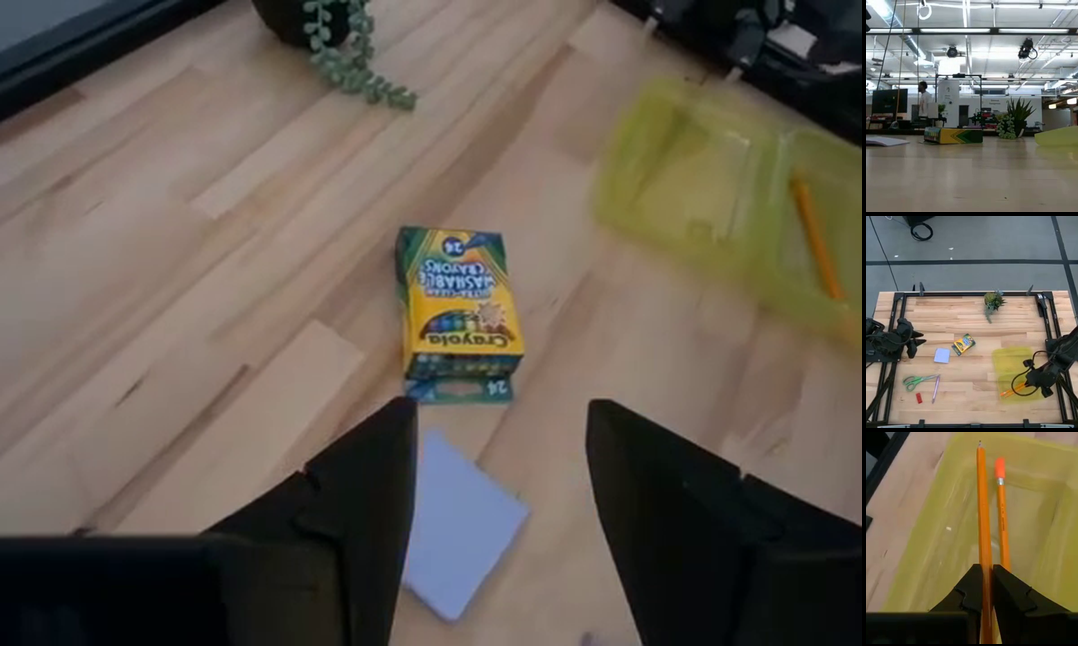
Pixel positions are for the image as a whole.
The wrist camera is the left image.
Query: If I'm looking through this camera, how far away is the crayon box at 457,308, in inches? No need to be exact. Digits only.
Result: 15
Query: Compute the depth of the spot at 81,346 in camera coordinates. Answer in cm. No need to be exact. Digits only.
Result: 34
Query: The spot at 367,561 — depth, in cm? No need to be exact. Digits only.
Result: 7
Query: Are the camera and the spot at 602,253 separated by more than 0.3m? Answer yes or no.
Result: yes
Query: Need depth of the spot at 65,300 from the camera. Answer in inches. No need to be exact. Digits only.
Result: 14
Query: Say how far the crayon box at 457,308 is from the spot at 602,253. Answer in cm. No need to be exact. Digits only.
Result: 16
